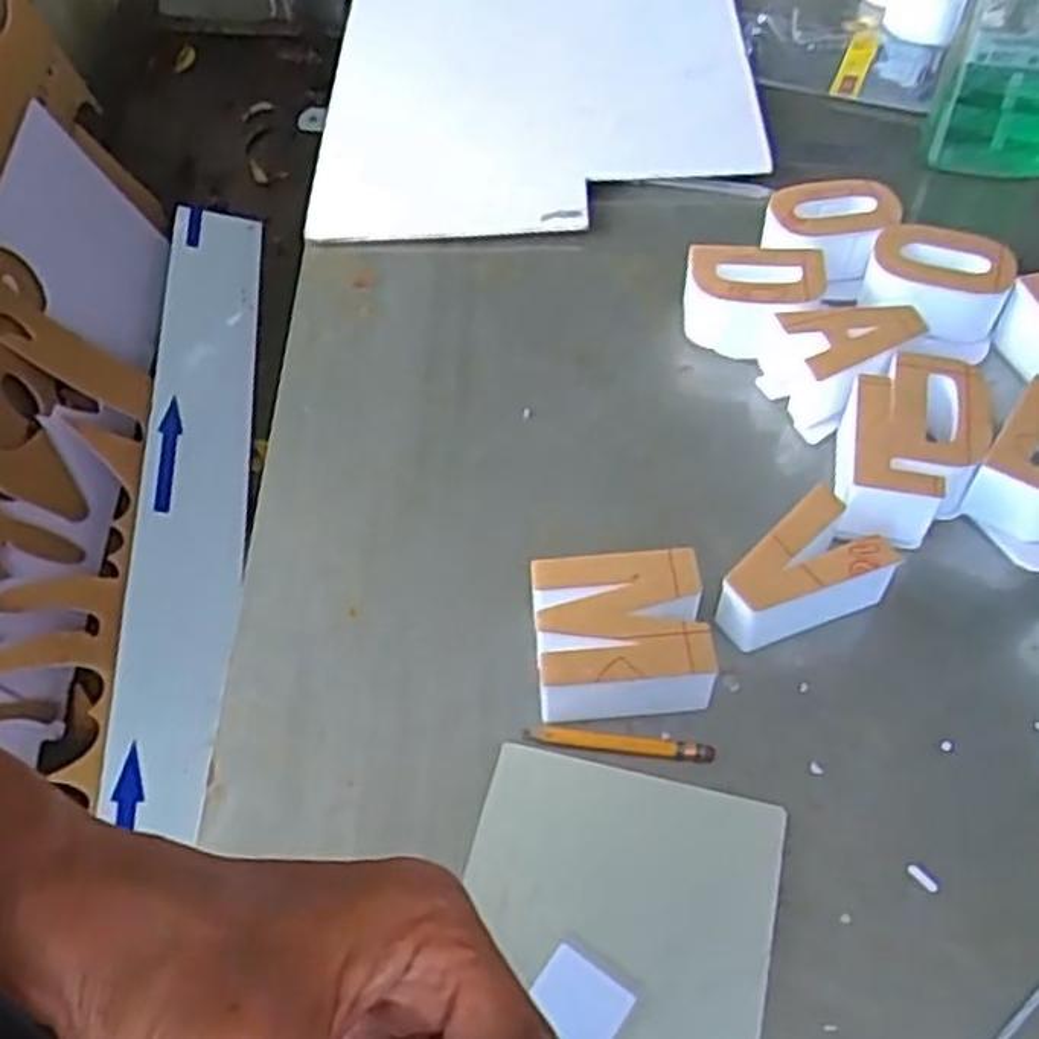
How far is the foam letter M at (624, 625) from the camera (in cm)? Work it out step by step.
Edges: (535, 639), (712, 639)
Actual size across the view ≈ 8.9 cm
Size in pixels = 712 − 535 = 177 px
Focal length ≈ 1020 px
Depth = focal length × actual size / size in pixels = 1020 × 8.9 / 177 = 51.3 cm
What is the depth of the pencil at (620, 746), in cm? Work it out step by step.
Edges: (526, 733), (715, 754)
Actual size across the view ≈ 9.3 cm
Size in pixels = √((715 − 526)² + (754 − 733)²) = 190 px
Depth = focal length × actual size / size in pixels = 1020 × 9.3 / 190 = 49.9 cm
